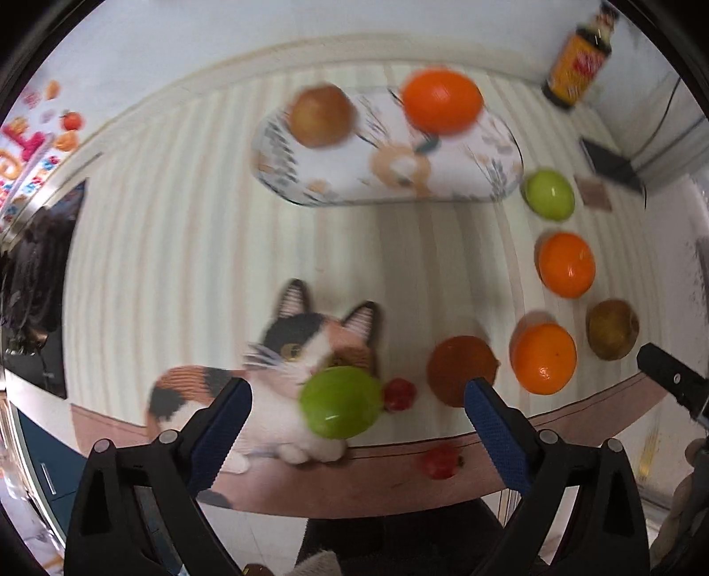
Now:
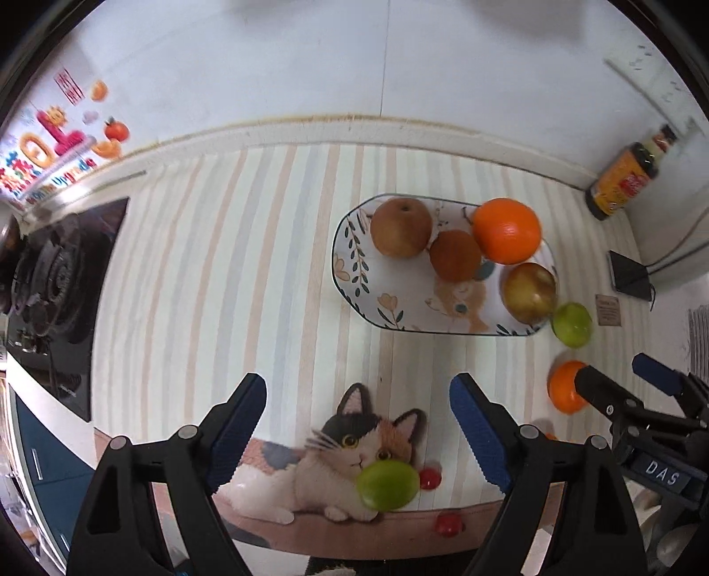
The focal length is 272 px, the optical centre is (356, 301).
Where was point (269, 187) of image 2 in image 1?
[205, 124]
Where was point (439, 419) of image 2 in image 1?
[400, 312]
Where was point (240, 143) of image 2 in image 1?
[179, 99]
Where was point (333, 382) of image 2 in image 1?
[268, 282]
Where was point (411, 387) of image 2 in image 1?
[357, 274]
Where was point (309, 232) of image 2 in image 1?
[239, 148]
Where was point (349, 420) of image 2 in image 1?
[289, 324]
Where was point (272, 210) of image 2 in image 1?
[207, 141]
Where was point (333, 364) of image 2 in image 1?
[265, 263]
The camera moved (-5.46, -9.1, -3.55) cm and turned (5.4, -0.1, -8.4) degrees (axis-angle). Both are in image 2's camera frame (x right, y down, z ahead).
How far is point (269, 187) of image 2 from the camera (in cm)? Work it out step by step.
Same point in image 1: (205, 124)
Lens distortion: too large to triangulate
Depth by eye ≈ 33.5 cm
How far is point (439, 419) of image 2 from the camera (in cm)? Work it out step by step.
Same point in image 1: (400, 312)
Lens distortion: too large to triangulate
Depth by eye ≈ 26.2 cm
